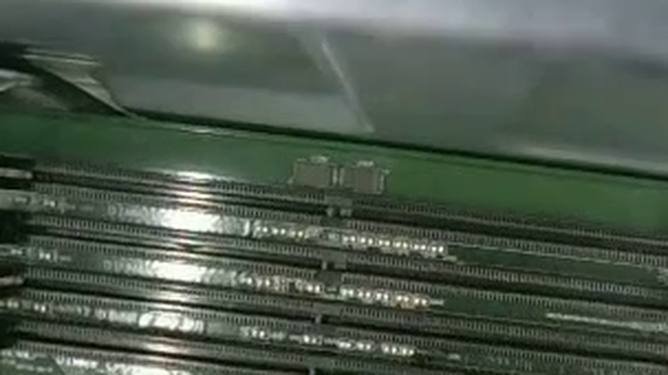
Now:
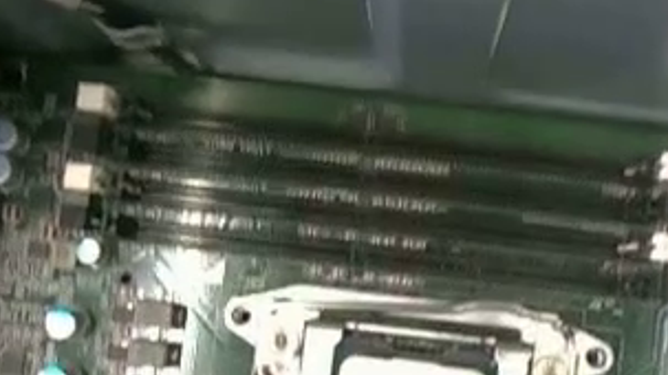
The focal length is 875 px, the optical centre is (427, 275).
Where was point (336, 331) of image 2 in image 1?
out of view
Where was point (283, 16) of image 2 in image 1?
[187, 68]
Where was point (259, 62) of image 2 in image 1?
[177, 98]
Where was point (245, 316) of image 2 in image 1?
out of view
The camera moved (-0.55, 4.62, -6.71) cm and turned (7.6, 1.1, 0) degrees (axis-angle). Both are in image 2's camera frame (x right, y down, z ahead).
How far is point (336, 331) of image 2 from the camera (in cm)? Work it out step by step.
Same point in image 1: out of view, so can't triangulate
Depth by eye: about 22.9 cm
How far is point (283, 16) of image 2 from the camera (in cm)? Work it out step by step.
Same point in image 1: (187, 68)
Lens distortion: small
Without the rotation = (187, 68) rotated by (-7.6, -1.1, 0) degrees = (174, 187)
Shift in y = 187 - 16 = 171 px
Pixels from centre = 187 - 275 = -88 px
Depth = (focal length * move down - pixels from centre * move ahead) / shift = (875 * 4.62 - (-88) * (-6.71)) / 171 = (4042.5 - 590.48) / 171 = 3452.02 / 171 = 20.2 cm
